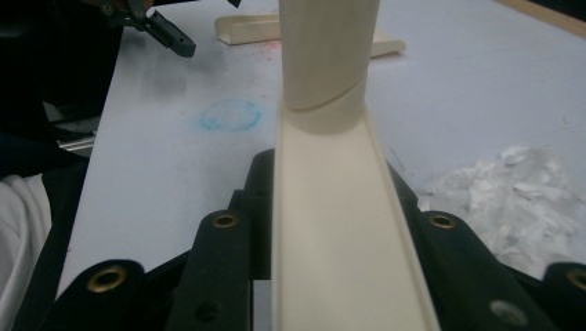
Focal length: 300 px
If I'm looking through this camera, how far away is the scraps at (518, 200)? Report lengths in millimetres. Its depth is about 178 millimetres.
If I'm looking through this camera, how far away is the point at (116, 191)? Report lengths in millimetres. Its depth is about 194 millimetres.
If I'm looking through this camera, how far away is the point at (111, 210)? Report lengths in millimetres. Its depth is about 183 millimetres.
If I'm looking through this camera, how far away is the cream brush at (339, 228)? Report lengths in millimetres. Its depth is about 74 millimetres.
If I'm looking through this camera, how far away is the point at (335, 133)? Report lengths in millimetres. Its depth is about 99 millimetres.
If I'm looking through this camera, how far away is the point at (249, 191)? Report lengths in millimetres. Its depth is about 87 millimetres.
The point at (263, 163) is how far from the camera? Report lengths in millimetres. Its depth is about 100 millimetres.
